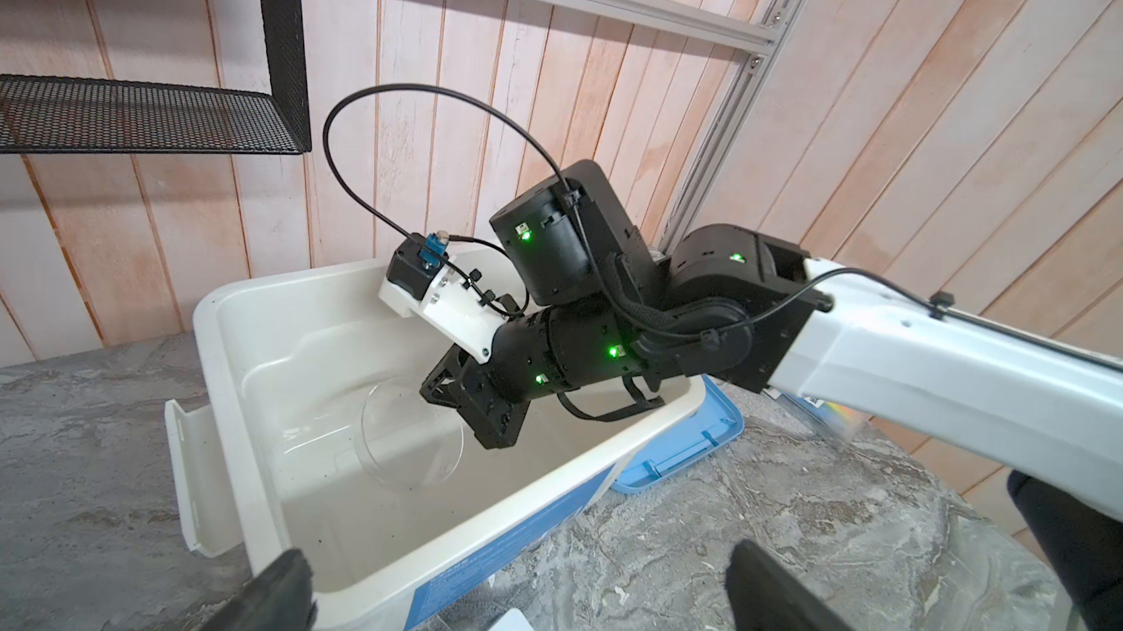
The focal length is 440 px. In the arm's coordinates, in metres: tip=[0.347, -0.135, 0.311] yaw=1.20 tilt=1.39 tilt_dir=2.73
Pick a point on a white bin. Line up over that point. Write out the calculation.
White bin: pixel (300, 338)
Where the gripper would land: below the picture
Error right in the picture ≈ -0.144 m
Error up in the picture ≈ 0.240 m
Picture right, in the arm's axes = (cos(yaw), sin(yaw)) = (cos(1.20), sin(1.20)) = (0.362, 0.932)
Picture up, in the arm's axes = (-sin(yaw), cos(yaw)) = (-0.932, 0.362)
Move = error right × picture right + error up × picture up = -0.144 × (0.362, 0.932) + 0.240 × (-0.932, 0.362) = (-0.276, -0.047) m
Goal = tip + move = (0.347, -0.135) + (-0.276, -0.047) = (0.071, -0.182) m
Length of the move = √((-0.276)² + (-0.047)²) = 0.280 m
Lined up before the move (within 0.02 m)? 0.280 ≥ 0.02, so no
